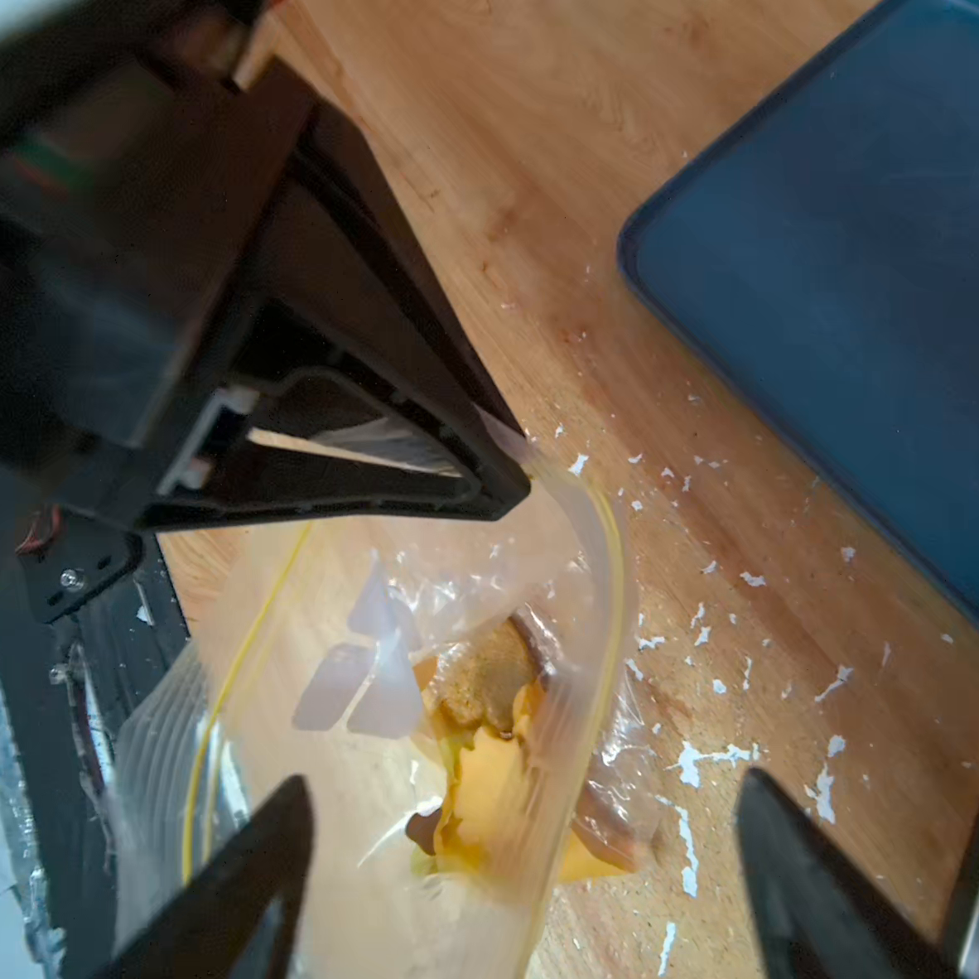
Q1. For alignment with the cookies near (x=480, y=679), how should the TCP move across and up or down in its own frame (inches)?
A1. left 1.0 inches, down 4.4 inches

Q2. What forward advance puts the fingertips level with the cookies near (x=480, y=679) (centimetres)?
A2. 14.1 centimetres

